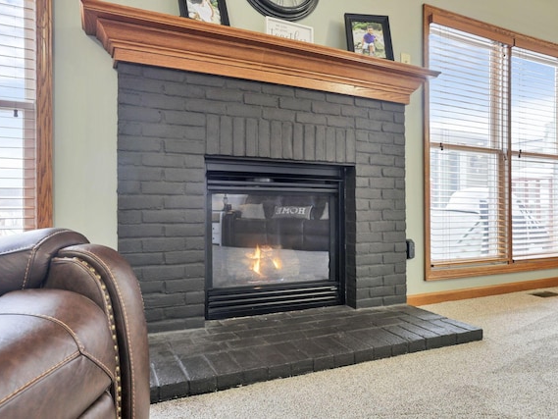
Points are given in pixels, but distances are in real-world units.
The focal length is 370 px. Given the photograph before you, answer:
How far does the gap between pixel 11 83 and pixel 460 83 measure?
2.92 metres

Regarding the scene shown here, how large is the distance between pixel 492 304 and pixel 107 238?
2.63m

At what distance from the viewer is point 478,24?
2924 mm

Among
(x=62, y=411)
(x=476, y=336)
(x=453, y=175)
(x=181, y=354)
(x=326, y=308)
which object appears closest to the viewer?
(x=62, y=411)

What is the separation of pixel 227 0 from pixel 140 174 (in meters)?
1.12

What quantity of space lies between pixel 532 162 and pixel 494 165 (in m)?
0.50

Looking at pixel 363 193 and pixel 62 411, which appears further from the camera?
pixel 363 193

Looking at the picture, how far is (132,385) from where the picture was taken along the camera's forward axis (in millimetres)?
849

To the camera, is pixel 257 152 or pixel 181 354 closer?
pixel 181 354

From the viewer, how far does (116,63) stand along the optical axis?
184cm

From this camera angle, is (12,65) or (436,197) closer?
(12,65)

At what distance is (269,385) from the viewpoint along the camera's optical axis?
1.51 meters

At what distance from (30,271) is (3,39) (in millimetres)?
1407

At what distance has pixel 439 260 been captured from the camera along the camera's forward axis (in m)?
2.81

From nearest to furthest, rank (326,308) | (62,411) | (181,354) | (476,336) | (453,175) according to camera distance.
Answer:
(62,411) < (181,354) < (476,336) < (326,308) < (453,175)

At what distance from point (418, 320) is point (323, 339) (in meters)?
0.65

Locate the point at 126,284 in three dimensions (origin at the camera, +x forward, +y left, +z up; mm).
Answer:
(891, 368, -180)

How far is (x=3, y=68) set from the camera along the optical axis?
170 centimetres

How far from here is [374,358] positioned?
1760mm

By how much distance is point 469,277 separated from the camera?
294 cm

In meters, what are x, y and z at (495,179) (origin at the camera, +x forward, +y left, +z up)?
(3.09, -1.76, 0.25)

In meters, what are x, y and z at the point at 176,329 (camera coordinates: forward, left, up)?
(1.92, 0.53, -0.62)

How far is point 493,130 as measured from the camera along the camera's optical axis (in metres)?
3.07
